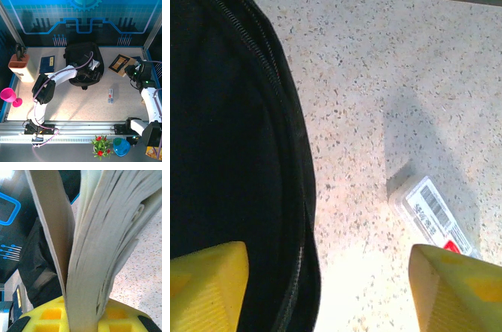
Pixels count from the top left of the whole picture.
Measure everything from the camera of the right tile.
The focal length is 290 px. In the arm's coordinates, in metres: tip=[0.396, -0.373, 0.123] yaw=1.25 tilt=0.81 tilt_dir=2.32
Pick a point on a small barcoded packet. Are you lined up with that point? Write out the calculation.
Small barcoded packet: pixel (434, 216)
Where the gripper would land, going straight down: (264, 240)
Gap right in the picture ≈ 0.137 m
Gap up in the picture ≈ 0.013 m
Picture right, in the arm's axes = (cos(yaw), sin(yaw)) = (cos(1.25), sin(1.25)) = (0.315, 0.949)
Picture up, in the arm's axes = (-sin(yaw), cos(yaw)) = (-0.949, 0.315)
Move = gap right · picture right + gap up · picture up = 0.137 · (0.315, 0.949) + 0.013 · (-0.949, 0.315) = (0.031, 0.134) m
New position = tip + move = (0.396, -0.373) + (0.031, 0.134) = (0.427, -0.239) m
Length of the move = √(0.031² + 0.134²) = 0.138 m
Lined up (within 0.02 m)? 0.138 ≥ 0.02, so no
